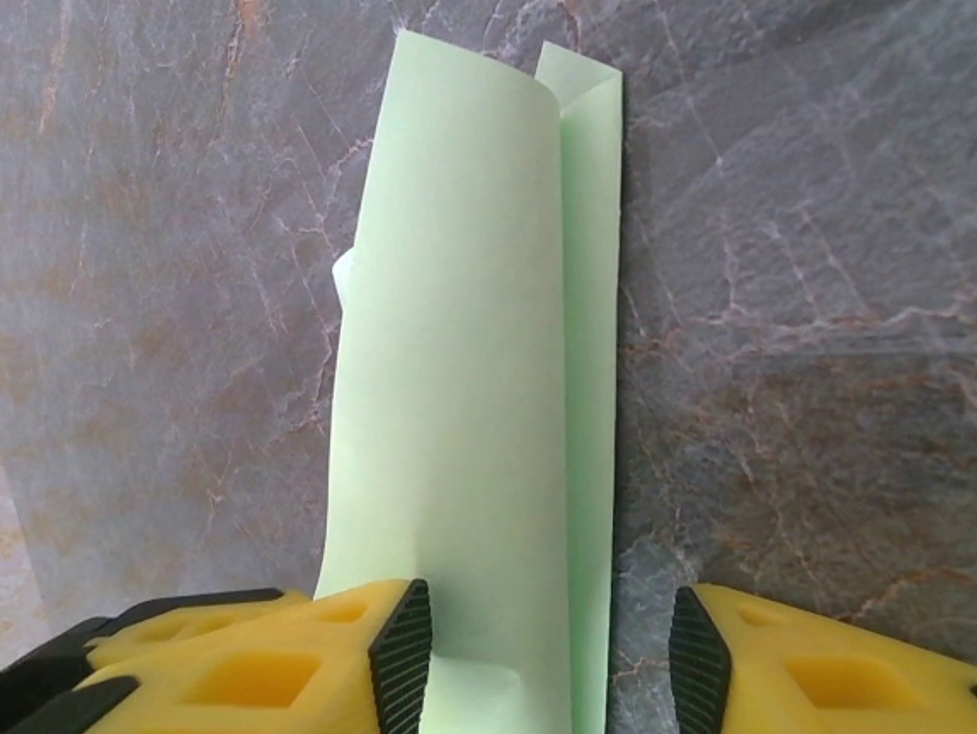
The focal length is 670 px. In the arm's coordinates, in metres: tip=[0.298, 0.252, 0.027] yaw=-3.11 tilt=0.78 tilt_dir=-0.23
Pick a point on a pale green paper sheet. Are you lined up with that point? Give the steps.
Pale green paper sheet: pixel (470, 458)
Spot straight below the gripper: (592, 584)
Error right in the picture ~ -0.013 m
Error up in the picture ~ 0.020 m
Picture right, in the arm's axes = (cos(yaw), sin(yaw)) = (cos(-3.11), sin(-3.11)) = (-1.000, -0.032)
Picture up, in the arm's axes = (-sin(yaw), cos(yaw)) = (0.032, -1.000)
Move = error right * picture right + error up * picture up = -0.013 * (-1.000, -0.032) + 0.020 * (0.032, -1.000) = (0.014, -0.020) m
New position = tip + move = (0.298, 0.252) + (0.014, -0.020) = (0.312, 0.232) m
Length of the move = sqrt(0.014**2 + (-0.020)**2) = 0.024 m
Lined up (within 0.02 m)? 0.024 >= 0.02, so no
